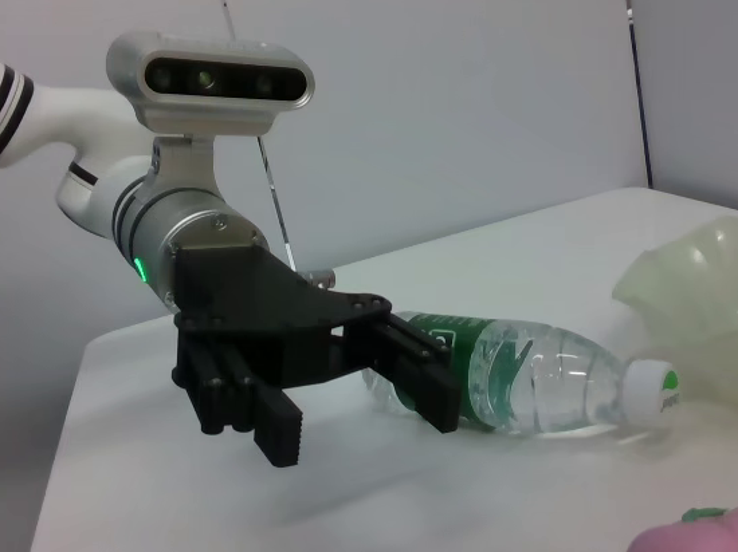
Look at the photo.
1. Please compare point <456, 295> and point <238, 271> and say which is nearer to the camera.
point <238, 271>
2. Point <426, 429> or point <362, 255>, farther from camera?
point <362, 255>
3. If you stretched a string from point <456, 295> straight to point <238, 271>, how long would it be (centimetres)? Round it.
36 cm
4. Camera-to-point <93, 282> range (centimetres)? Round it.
82 cm
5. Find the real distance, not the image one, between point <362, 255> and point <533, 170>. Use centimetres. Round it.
21 cm
